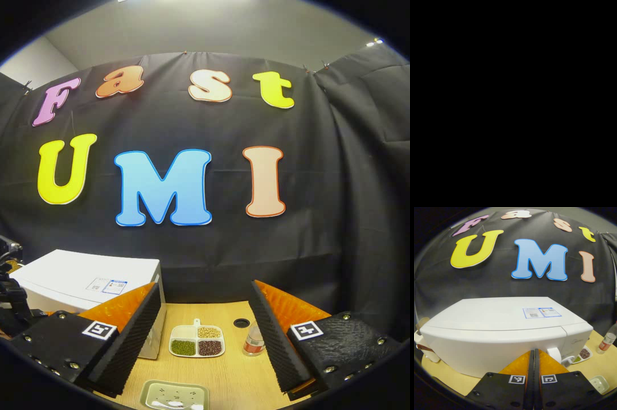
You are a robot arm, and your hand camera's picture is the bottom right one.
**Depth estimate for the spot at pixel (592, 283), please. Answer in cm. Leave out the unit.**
48.5

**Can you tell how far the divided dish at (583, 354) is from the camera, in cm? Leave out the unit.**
30.0

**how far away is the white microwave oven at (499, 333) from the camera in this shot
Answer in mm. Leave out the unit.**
147

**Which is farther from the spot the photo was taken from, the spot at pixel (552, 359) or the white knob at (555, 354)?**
white knob at (555, 354)

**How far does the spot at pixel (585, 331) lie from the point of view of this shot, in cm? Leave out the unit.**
13.8

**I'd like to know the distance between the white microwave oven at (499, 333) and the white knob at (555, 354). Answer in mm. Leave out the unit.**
108

